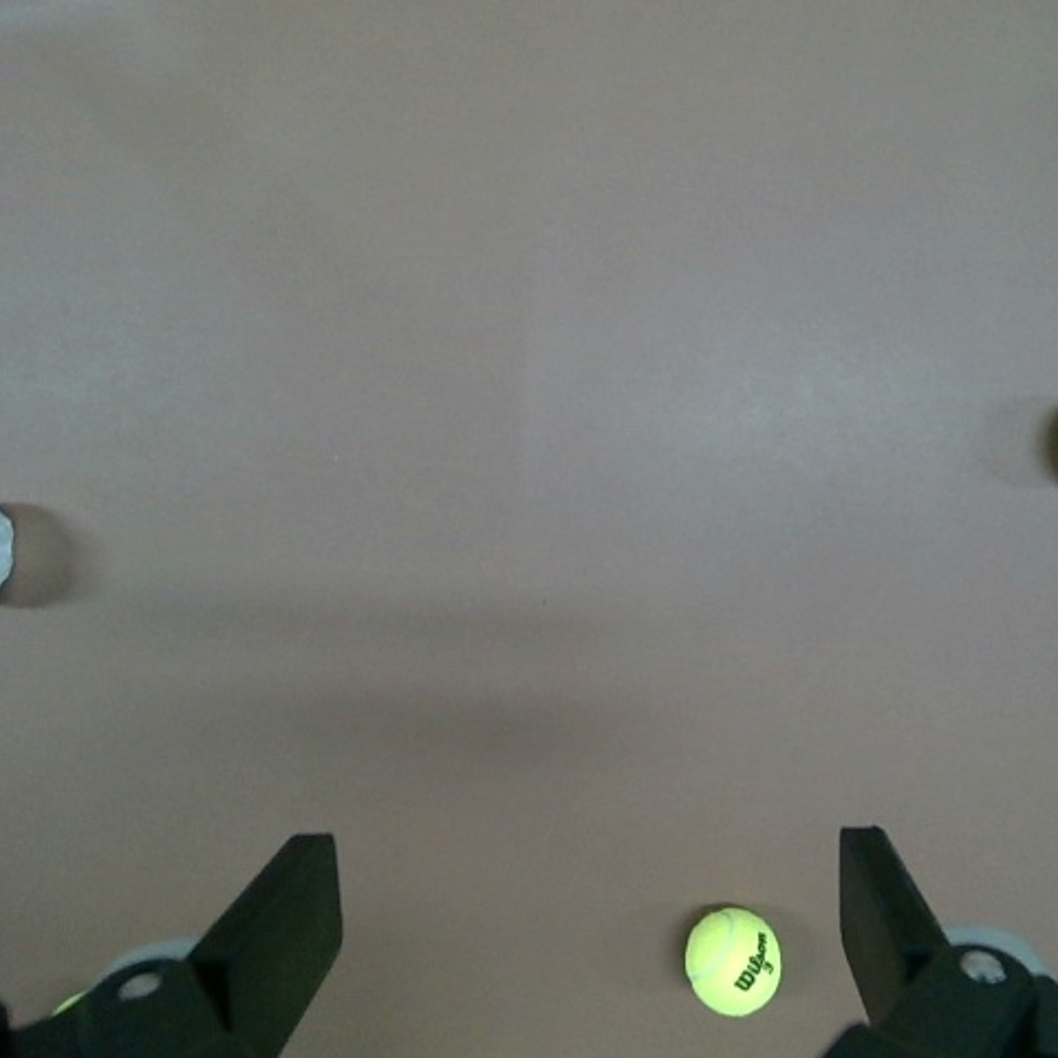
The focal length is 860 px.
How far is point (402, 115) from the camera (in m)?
0.598
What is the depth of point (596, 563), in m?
0.619
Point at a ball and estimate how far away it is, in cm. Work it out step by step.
Position in the image: (732, 962)
Endpoints: (684, 962), (781, 962)
Apparent span = 781 - 684 = 97 px
Real span ≈ 6.7 cm
Distance = focal length × real span / apparent span = 860 × 6.7 / 97 = 59.4 cm
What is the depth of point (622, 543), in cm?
61.8
